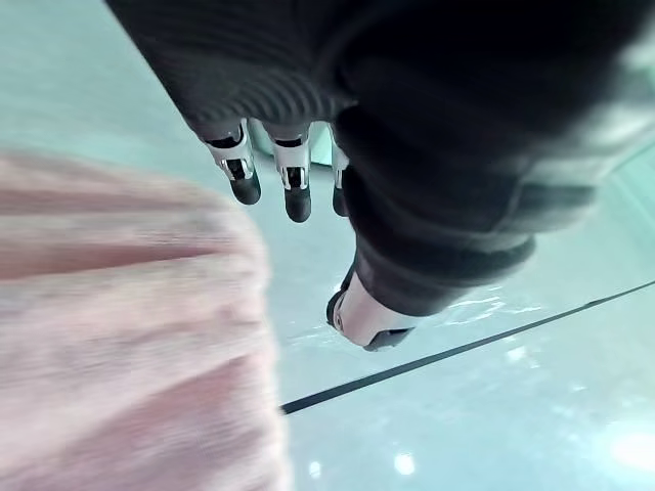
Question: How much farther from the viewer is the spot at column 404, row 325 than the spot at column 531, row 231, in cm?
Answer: 3.3 cm

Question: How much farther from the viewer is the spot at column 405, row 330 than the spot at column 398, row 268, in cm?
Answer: 3.2 cm

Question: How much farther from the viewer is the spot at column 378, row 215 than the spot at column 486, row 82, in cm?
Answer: 2.1 cm

